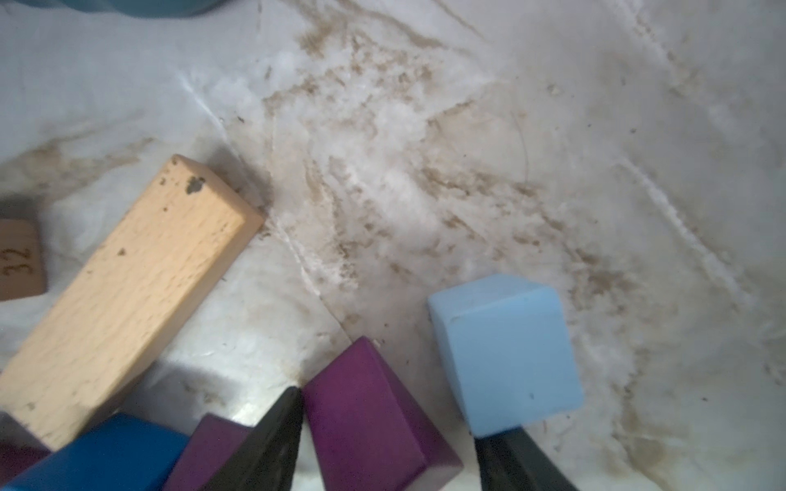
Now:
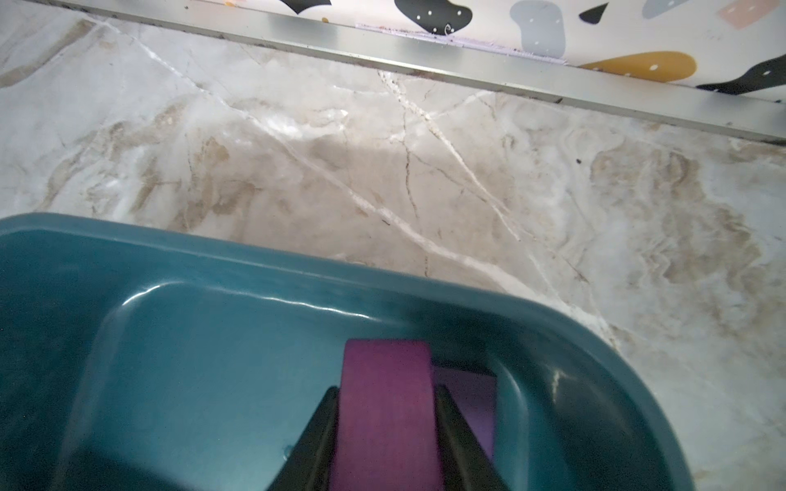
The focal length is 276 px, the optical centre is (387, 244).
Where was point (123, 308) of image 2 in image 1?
out of view
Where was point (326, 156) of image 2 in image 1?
out of view
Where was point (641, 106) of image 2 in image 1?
out of view
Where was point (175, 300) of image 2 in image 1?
out of view
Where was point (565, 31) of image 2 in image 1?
out of view
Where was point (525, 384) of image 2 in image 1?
out of view
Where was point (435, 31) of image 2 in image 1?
out of view
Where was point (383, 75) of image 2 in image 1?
out of view
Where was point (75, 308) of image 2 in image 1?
out of view
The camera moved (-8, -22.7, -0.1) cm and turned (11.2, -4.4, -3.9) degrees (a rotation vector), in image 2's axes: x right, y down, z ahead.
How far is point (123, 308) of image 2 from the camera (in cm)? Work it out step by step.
In image 1: out of view, so can't triangulate
Depth by eye ≈ 14.5 cm
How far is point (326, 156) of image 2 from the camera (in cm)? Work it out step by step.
In image 1: out of view, so can't triangulate
Depth by eye ≈ 16.2 cm
